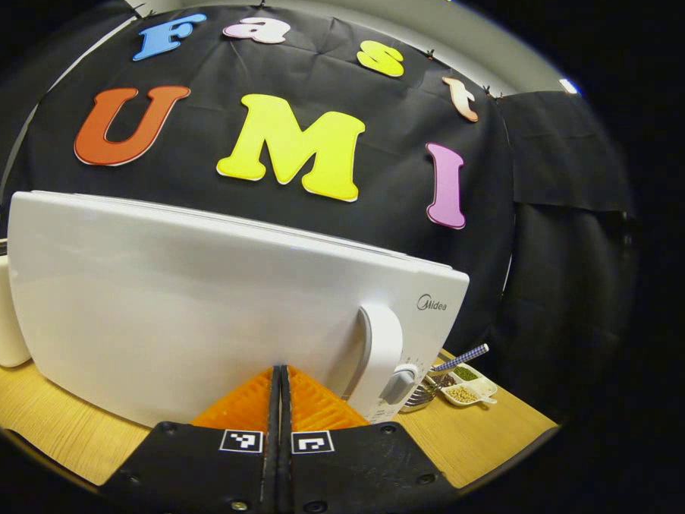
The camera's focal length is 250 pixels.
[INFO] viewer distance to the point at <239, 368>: 0.12m.
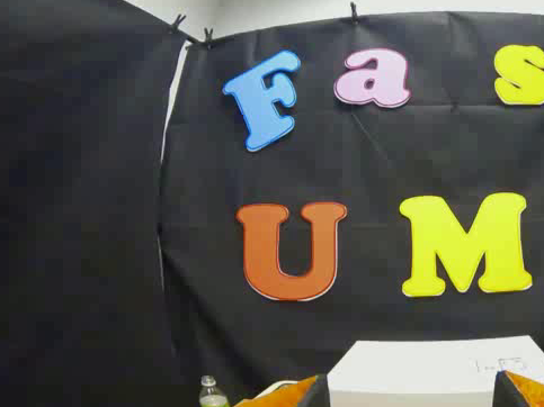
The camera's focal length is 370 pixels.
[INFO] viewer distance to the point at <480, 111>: 0.81m.
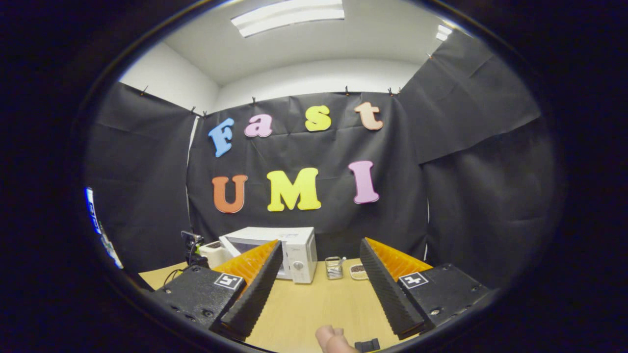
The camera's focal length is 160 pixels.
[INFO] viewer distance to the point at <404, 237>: 0.89m.
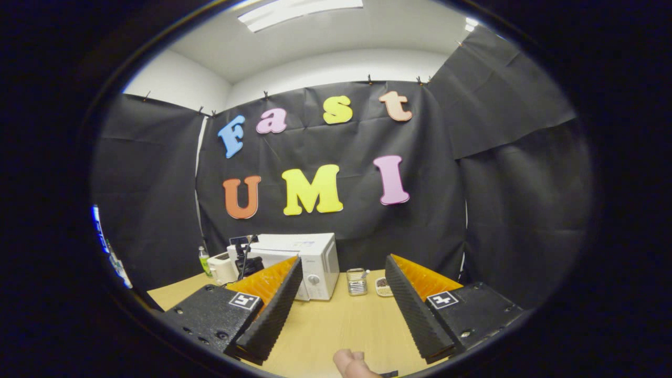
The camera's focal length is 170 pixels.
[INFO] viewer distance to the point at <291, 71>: 1.27m.
